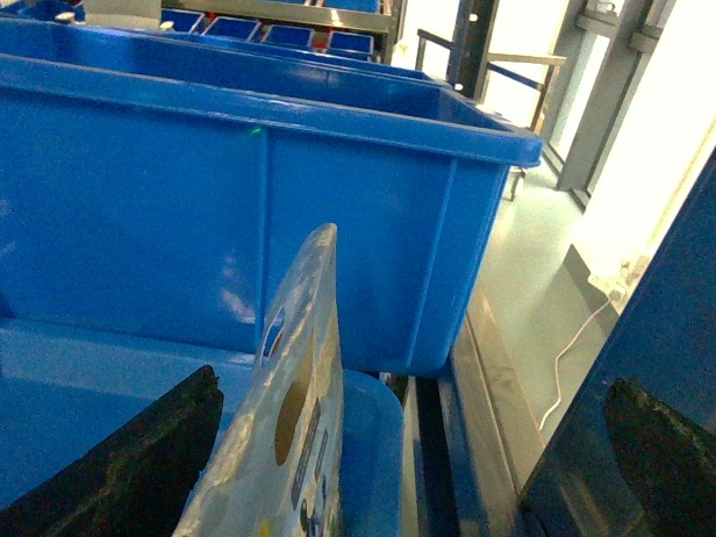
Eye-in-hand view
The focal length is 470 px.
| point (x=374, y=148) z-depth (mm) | 241 |
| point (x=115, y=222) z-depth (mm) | 268 |
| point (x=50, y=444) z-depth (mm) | 259 |
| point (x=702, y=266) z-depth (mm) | 126 |
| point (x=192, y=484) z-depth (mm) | 87 |
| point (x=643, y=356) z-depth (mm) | 146 |
